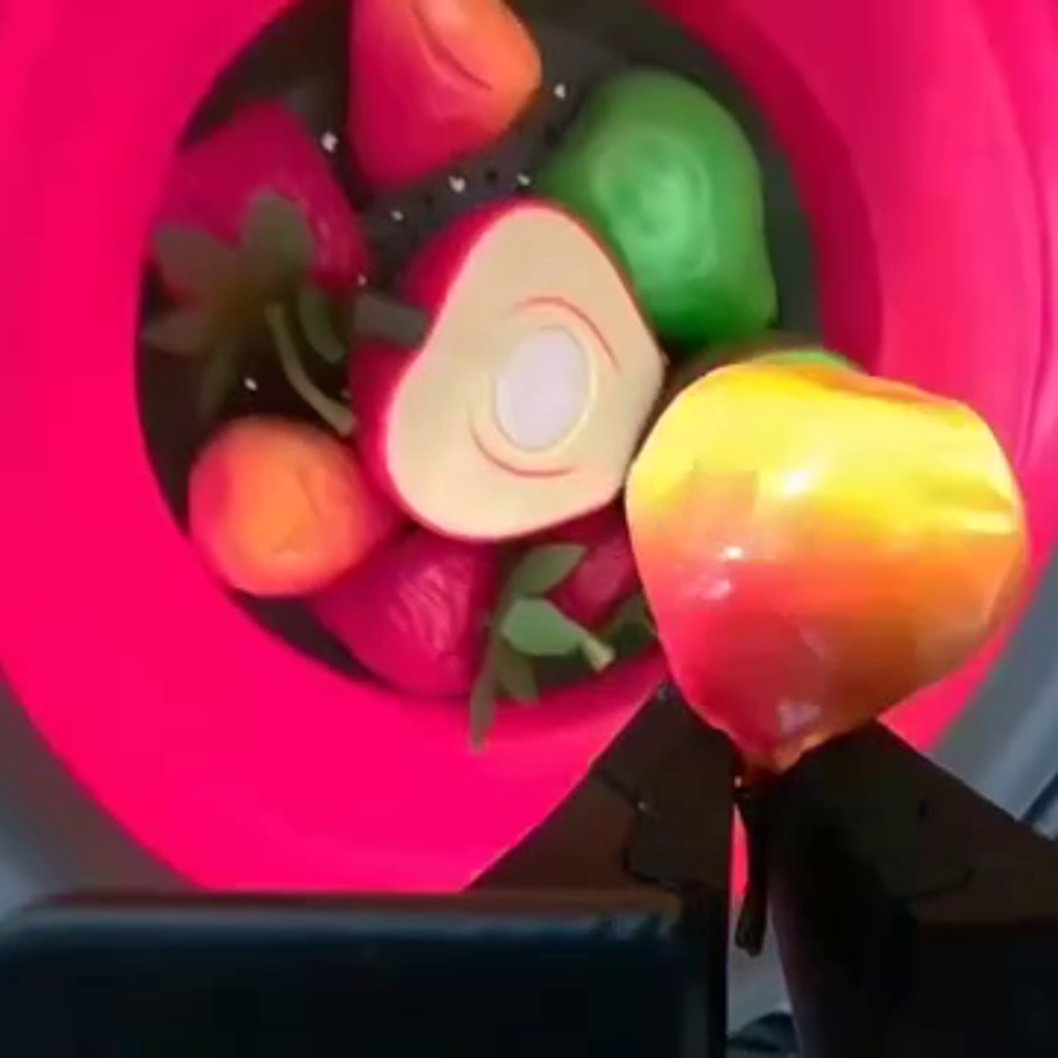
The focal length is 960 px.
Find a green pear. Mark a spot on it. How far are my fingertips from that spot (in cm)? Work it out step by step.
Where the fingertips would meet: pixel (729, 703), depth ≈ 11.0 cm
Green pear: pixel (665, 207), depth ≈ 17.2 cm
Ahead = object depth - fingertip depth = 17.2 - 11.0 = 6.2 cm
Right of the fingertips ≈ -0.6 cm
Down from the fingertips ≈ -7.9 cm
Total distance = √(ahead² + right² + down²) = √(6.2² + (-0.6)² + (-7.9)²) = 10.1 cm
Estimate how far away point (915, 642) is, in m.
0.083
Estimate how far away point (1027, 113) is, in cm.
16.0
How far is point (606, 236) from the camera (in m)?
0.170
